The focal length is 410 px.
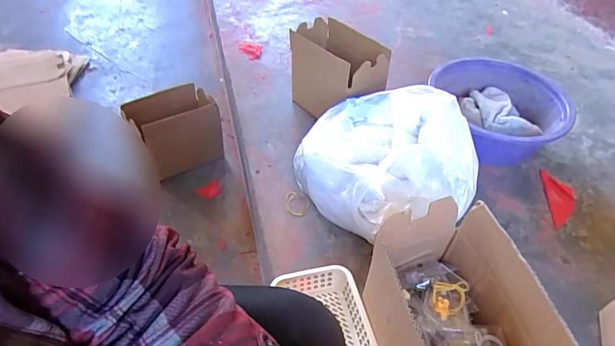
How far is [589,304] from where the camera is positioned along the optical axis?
66.1cm

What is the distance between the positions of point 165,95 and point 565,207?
3.054 ft

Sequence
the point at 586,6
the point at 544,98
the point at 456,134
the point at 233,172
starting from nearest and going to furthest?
the point at 456,134
the point at 544,98
the point at 233,172
the point at 586,6

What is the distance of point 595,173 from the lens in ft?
2.857

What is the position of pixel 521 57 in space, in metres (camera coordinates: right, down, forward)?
(0.610, -0.330, 1.180)

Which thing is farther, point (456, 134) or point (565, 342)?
point (456, 134)

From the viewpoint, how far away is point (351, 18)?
1367mm

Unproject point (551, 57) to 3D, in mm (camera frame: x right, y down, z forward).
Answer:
(708, -335, 1198)

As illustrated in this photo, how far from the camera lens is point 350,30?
2.929 ft

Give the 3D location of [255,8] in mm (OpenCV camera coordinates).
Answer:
(-178, -564, 1418)

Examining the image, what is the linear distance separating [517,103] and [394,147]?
43.8 cm

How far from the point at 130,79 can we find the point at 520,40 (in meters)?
1.278

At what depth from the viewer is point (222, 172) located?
3.632 feet

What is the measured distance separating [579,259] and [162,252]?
723 mm

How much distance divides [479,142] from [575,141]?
283mm

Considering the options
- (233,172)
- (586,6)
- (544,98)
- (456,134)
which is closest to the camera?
(456,134)

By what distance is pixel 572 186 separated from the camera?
2.759 feet

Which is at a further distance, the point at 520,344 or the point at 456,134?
the point at 456,134

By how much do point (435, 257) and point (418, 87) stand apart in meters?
0.307

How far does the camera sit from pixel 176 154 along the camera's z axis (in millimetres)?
1120

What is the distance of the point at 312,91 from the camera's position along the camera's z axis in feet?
3.099

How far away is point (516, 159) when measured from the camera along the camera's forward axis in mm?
843

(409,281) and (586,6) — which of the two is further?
(586,6)
